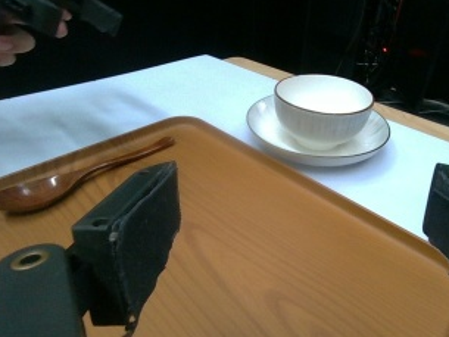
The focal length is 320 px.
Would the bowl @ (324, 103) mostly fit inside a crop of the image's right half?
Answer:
yes
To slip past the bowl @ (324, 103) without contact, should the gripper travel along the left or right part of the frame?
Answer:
left
